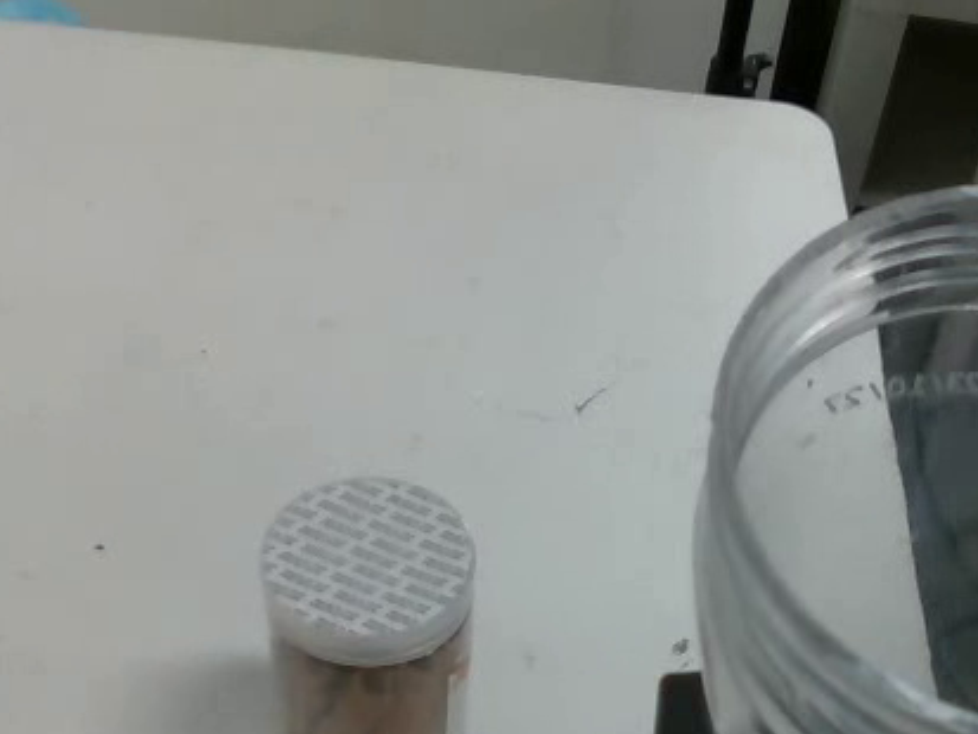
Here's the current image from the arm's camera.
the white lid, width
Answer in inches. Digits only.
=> 2.4
